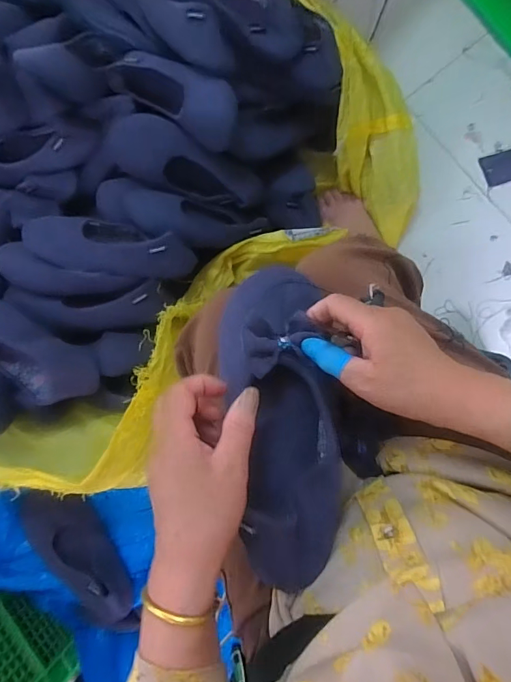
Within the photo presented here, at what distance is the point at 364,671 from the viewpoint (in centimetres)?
19.6

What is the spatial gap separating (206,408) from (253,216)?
49.6 cm

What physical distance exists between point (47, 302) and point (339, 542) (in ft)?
1.766

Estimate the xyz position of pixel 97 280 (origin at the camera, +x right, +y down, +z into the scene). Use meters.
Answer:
(-0.248, -0.095, 0.664)

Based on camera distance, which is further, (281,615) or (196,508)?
(281,615)

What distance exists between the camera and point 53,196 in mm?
720

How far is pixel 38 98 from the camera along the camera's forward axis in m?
0.652

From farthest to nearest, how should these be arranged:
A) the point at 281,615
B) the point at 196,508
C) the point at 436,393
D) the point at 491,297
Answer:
the point at 491,297 > the point at 281,615 > the point at 436,393 > the point at 196,508

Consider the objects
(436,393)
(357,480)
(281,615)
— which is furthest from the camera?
(357,480)

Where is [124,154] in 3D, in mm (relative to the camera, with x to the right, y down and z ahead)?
(-212, -300, 684)

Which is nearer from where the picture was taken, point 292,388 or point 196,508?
point 196,508

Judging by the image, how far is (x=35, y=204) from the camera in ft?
2.353

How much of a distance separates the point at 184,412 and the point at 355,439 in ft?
0.572

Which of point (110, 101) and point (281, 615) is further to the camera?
point (110, 101)

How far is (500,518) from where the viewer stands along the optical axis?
30.3 centimetres

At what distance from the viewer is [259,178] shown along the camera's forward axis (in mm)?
751

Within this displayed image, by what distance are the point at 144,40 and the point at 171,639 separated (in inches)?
33.16

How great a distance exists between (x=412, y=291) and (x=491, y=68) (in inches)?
25.53

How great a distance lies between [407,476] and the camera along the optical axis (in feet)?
1.169

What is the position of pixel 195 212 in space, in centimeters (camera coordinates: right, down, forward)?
(-10.1, -21.8, 71.8)

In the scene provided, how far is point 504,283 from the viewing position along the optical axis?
802mm

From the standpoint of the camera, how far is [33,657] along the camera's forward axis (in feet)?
2.516

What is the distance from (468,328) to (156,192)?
624mm
